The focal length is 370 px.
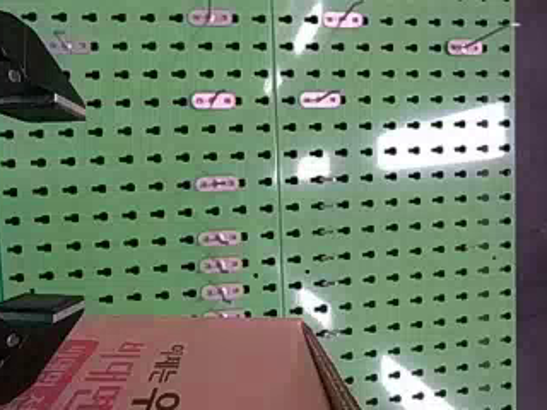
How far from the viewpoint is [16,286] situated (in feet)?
2.014

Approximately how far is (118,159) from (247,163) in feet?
0.756

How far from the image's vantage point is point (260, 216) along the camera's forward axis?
0.692 meters

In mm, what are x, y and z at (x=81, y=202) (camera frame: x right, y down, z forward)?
(-342, -5, 627)

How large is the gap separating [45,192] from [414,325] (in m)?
0.763

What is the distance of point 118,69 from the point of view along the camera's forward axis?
2.058ft

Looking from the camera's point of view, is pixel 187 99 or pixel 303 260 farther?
pixel 303 260

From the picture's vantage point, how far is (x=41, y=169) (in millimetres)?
610

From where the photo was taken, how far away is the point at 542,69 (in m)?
1.500

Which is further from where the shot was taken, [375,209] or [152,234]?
[375,209]

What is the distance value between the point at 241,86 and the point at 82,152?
30.8cm

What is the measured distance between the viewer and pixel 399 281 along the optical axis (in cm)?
75.4

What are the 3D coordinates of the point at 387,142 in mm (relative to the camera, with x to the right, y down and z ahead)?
(216, -120, 731)

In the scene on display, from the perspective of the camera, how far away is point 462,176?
2.540ft

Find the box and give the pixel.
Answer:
[240, 366]

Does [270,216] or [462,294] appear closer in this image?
[270,216]

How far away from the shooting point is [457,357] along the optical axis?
787 millimetres

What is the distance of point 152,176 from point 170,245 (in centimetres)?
12.8
